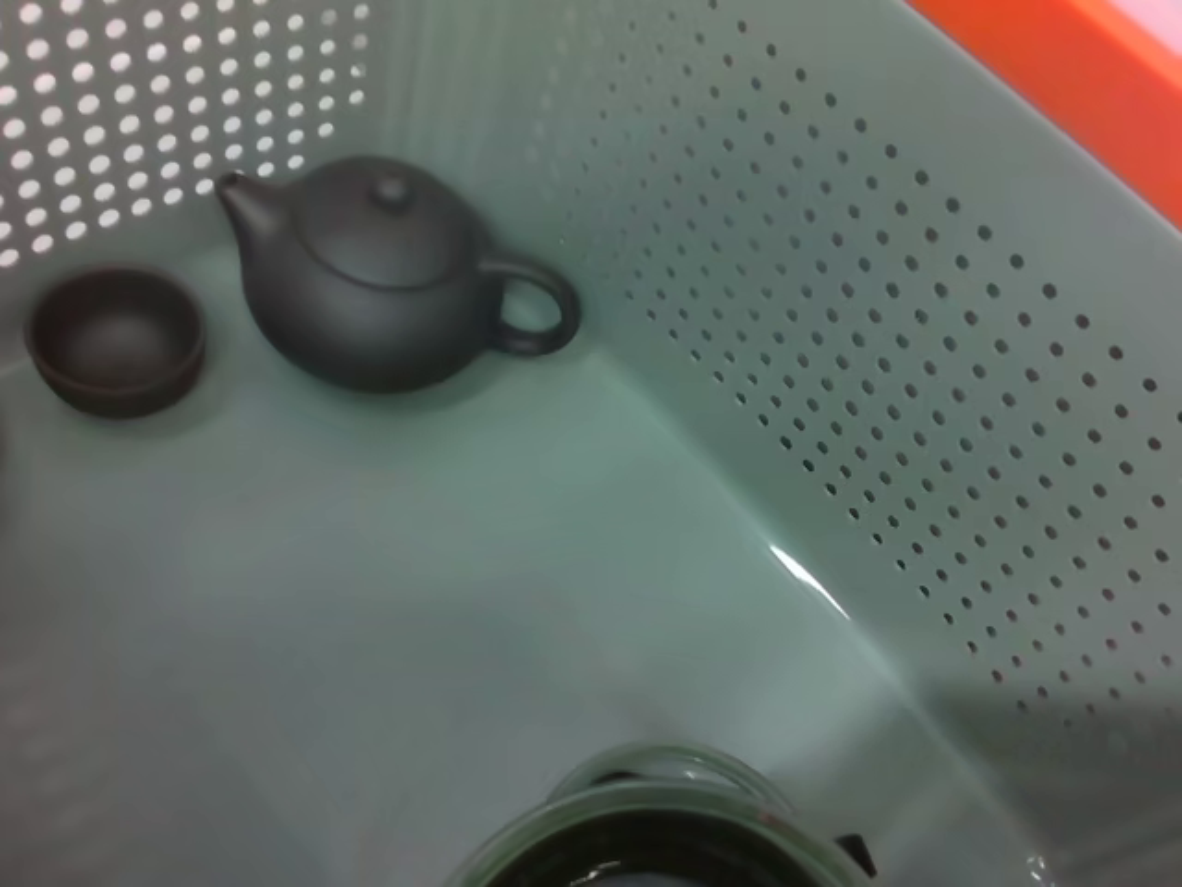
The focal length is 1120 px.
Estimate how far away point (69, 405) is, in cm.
32.4
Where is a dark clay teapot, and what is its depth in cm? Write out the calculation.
Position in the image: (375, 278)
Edge pixels: (387, 159), (416, 386)
Apparent span = √((416 - 387)² + (386 - 159)²) = 229 px
Real span ≈ 6.8 cm
Depth = focal length · real span / apparent span = 1120 · 6.8 / 229 = 33.3 cm
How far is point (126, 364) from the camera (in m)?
0.33
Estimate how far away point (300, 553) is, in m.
0.32
